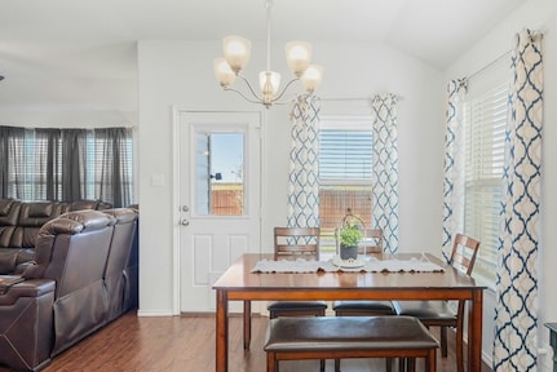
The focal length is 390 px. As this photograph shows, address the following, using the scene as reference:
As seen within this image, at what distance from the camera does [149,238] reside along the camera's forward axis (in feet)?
13.7

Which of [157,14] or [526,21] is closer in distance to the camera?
[526,21]

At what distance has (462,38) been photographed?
3.09 metres

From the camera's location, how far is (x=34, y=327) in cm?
293

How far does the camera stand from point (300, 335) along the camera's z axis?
7.44 feet

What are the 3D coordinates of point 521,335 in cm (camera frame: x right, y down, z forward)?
(139, 85, 214)

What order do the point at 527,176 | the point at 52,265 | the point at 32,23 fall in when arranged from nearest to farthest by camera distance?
the point at 527,176 < the point at 52,265 < the point at 32,23

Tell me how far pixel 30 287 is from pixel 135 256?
5.31 ft

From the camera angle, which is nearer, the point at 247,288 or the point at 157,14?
the point at 247,288

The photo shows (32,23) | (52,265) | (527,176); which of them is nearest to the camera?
(527,176)

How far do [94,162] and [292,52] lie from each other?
4992mm

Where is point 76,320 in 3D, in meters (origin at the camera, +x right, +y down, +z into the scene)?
(-1.60, 1.09, 3.38)

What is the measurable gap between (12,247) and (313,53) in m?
4.59

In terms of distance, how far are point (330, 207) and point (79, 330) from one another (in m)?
2.43

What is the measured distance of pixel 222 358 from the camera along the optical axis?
7.49 feet

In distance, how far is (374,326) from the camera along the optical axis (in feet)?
7.70

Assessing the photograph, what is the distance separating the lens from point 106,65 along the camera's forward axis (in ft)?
16.3

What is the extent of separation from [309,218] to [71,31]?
290 centimetres

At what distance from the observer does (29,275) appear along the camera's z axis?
122 inches

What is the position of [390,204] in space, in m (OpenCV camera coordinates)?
(1.09, 0.18, 3.72)

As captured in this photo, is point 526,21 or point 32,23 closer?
point 526,21

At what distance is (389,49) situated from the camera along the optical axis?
390 centimetres

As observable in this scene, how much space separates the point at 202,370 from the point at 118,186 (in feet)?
13.2
